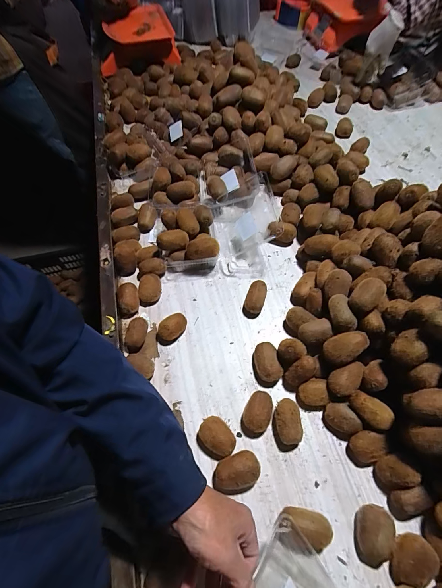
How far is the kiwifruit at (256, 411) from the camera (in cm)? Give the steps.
Endpoints: (264, 391), (249, 437)
Physical size: about 8.0 cm
Size in the image = sqrt((264 - 249)^2 + (437 - 391)^2) = 48 px
Focal length: about 290 px
Distance = focal length * physical size / size in the image = 290 * 8.0 / 48 = 48.3 cm
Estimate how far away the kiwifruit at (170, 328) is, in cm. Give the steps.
Endpoints: (172, 314), (172, 342)
Physical size: about 5.3 cm
Size in the image = 342 - 314 = 28 px
Distance = focal length * physical size / size in the image = 290 * 5.3 / 28 = 54.9 cm
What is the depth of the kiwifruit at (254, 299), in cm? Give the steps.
Endpoints: (261, 280), (248, 318)
Physical size: about 8.0 cm
Size in the image = sqrt((261 - 248)^2 + (318 - 280)^2) = 40 px
Distance = focal length * physical size / size in the image = 290 * 8.0 / 40 = 58.0 cm
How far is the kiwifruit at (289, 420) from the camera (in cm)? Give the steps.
Endpoints: (283, 398), (292, 449)
Physical size: about 8.3 cm
Size in the image = sqrt((292 - 283)^2 + (449 - 398)^2) = 52 px
Distance = focal length * physical size / size in the image = 290 * 8.3 / 52 = 46.3 cm
